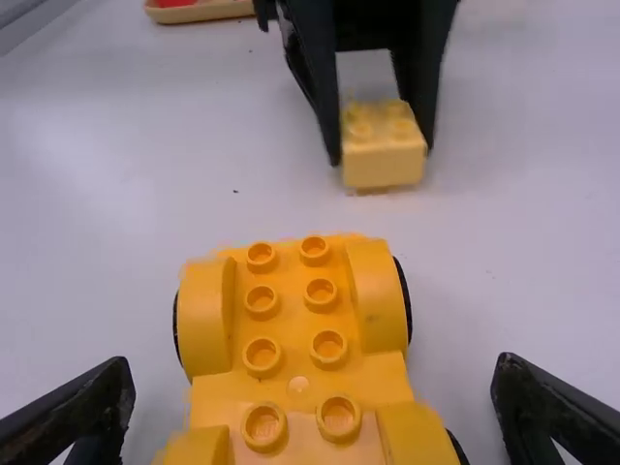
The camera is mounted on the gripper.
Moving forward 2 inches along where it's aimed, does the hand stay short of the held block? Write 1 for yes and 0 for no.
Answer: 1
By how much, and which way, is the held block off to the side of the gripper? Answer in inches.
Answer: 1.1 inches to the right
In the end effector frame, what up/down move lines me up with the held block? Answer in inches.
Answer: 1.5 inches up
